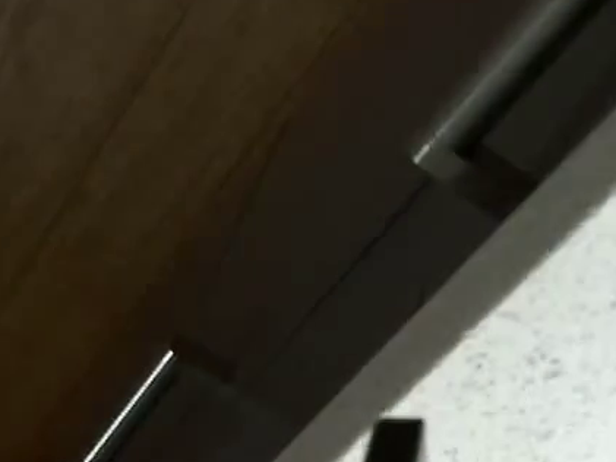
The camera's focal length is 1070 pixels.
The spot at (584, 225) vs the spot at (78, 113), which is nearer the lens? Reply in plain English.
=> Checking the spot at (584, 225) against the spot at (78, 113), the one with less depth is the spot at (584, 225).
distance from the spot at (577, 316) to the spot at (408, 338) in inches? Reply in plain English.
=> The vector from the spot at (577, 316) to the spot at (408, 338) has a length of 2.0 inches.
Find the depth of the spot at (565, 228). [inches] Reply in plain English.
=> The estimated depth of the spot at (565, 228) from the camera is 9.0 inches.
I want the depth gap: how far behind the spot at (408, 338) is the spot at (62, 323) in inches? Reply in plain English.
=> Behind the spot at (408, 338), at a greater camera distance, sits the spot at (62, 323), by 47.4 inches.
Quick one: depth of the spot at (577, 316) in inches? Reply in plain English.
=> Measured from the camera, the spot at (577, 316) is 9.3 inches away.
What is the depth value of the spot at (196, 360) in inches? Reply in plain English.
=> The spot at (196, 360) lies at roughly 23.4 inches from the camera.
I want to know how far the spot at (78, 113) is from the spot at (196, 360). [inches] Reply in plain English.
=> distance from the spot at (78, 113) to the spot at (196, 360) is roughly 29.5 inches
